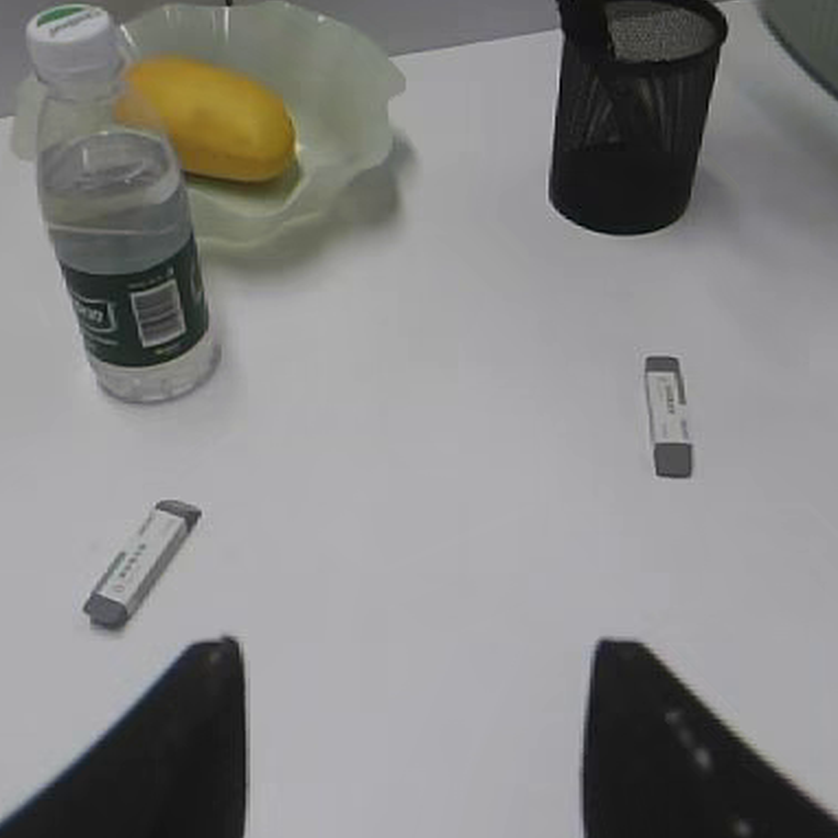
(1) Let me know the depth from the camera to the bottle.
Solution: The depth is 428 mm.
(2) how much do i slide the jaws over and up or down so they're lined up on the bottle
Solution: Approximately 114 mm left and 6 mm up.
